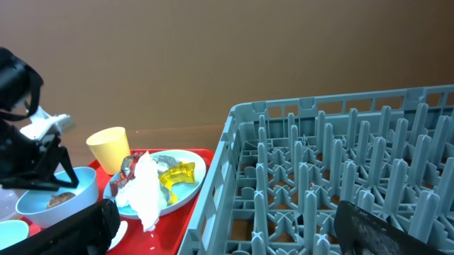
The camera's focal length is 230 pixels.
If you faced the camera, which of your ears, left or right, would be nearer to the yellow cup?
right
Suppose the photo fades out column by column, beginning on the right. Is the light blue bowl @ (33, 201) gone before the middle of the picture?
no
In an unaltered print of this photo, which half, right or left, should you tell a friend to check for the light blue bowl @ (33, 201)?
left
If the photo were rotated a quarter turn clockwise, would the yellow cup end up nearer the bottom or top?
top
